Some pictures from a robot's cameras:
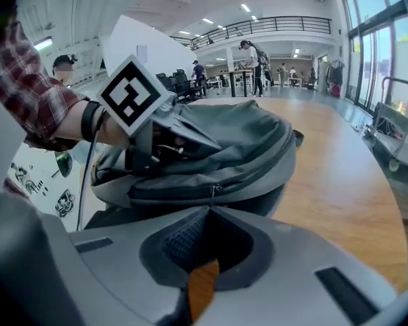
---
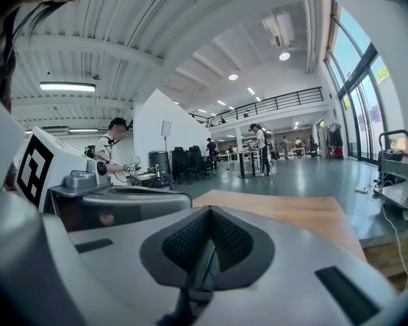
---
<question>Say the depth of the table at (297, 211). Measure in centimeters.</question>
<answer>about 50.0cm</answer>
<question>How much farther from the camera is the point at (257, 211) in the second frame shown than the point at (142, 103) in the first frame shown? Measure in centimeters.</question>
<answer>53.7cm</answer>
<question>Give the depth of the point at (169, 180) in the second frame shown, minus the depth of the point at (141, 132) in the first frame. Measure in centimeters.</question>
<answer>174.1cm</answer>
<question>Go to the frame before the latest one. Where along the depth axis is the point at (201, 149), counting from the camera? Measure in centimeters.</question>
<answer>about 16.8cm</answer>
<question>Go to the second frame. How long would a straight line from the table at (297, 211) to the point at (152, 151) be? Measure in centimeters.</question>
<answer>about 351.2cm</answer>
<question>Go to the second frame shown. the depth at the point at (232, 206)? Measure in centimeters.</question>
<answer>about 77.1cm</answer>
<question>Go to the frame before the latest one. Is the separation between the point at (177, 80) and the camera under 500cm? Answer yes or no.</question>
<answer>yes</answer>
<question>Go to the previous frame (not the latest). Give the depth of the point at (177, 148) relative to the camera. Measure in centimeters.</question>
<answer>about 16.0cm</answer>
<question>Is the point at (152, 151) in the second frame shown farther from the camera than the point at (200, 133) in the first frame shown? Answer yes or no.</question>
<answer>yes</answer>
